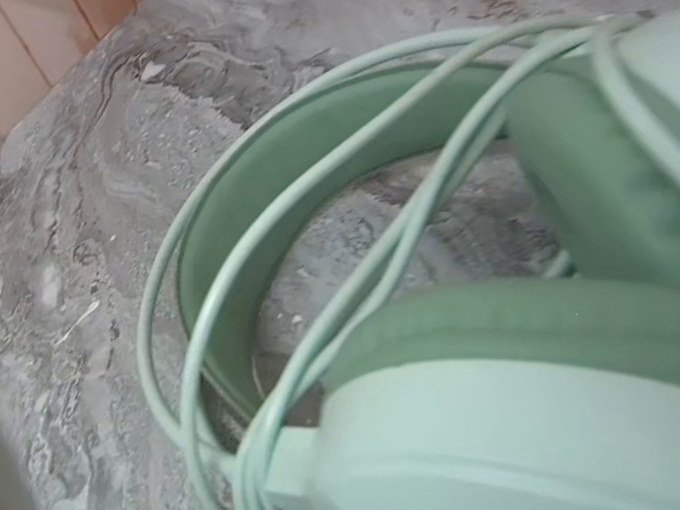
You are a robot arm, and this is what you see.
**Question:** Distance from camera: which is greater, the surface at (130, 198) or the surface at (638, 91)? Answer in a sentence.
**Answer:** Ranking the surface at (130, 198) and the surface at (638, 91) by depth, the farther comes out as the surface at (130, 198).

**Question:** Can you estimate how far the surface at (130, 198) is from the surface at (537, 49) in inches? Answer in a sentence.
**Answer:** The surface at (537, 49) and the surface at (130, 198) are 8.8 inches apart.

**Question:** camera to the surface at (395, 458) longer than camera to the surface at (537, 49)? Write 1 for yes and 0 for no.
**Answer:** 0

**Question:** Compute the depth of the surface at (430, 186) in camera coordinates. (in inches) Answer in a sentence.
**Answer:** Looking through the camera, the surface at (430, 186) is about 7.3 inches away.

